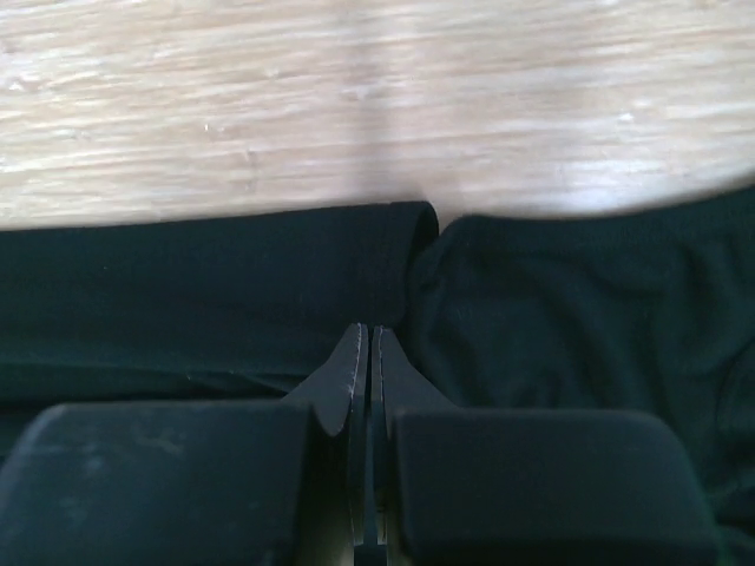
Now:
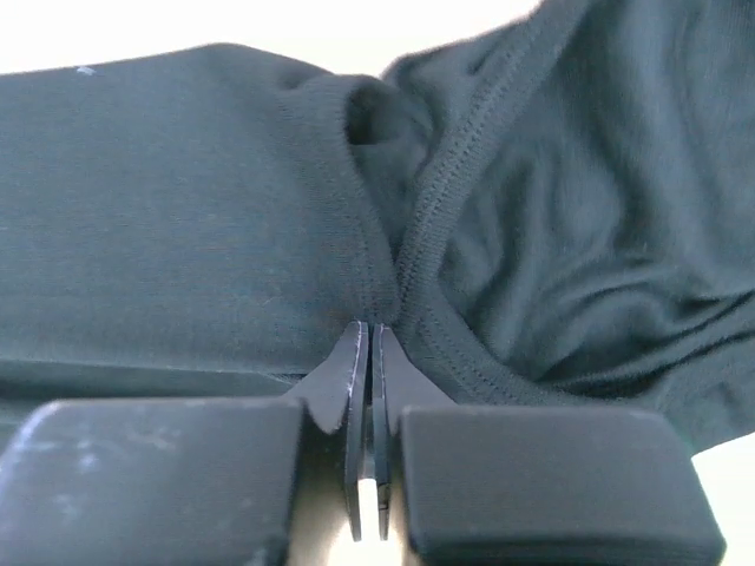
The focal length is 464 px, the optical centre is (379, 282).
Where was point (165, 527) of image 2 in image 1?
on the gripper
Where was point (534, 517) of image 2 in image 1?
on the gripper
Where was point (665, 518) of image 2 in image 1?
on the gripper
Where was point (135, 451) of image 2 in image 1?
on the gripper
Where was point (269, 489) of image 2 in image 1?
on the gripper
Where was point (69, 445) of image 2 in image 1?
on the gripper
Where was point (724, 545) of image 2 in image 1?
on the gripper
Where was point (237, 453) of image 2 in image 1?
on the gripper
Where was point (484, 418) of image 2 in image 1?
on the gripper
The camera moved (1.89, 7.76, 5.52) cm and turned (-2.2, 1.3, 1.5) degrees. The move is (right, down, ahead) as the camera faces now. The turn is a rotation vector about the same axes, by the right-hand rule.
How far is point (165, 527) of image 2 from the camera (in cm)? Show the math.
In image 1: it moves with the camera, so can't triangulate
Depth ≈ 3.0 cm
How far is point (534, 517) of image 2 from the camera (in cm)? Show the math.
In image 1: it moves with the camera, so can't triangulate
Depth ≈ 3.0 cm
